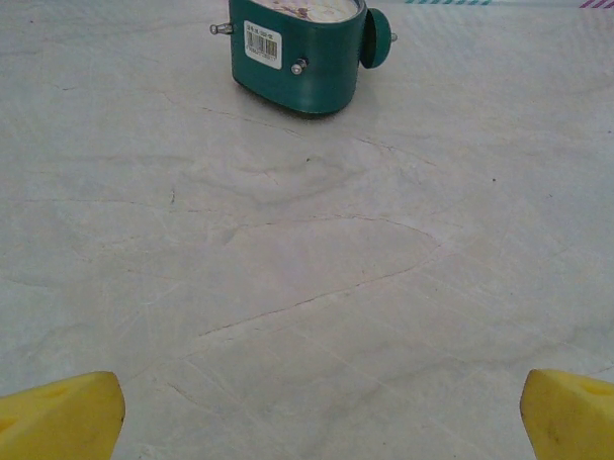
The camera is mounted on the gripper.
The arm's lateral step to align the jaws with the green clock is one centimetre to the left.
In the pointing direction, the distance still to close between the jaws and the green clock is eighteen centimetres.
